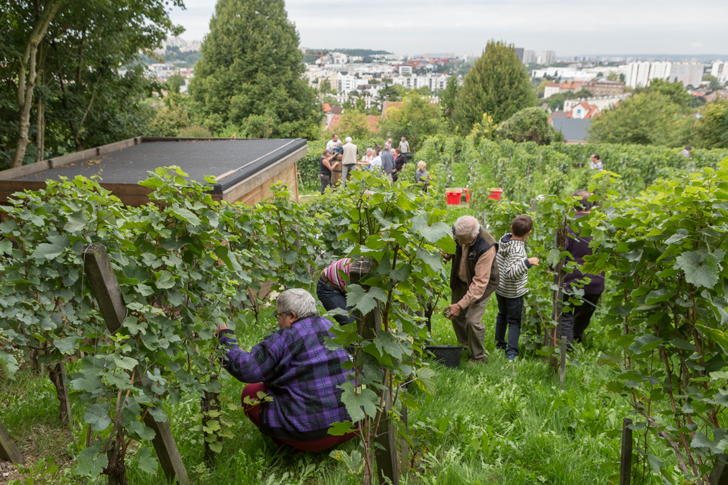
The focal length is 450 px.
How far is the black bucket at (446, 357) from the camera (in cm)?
447.3
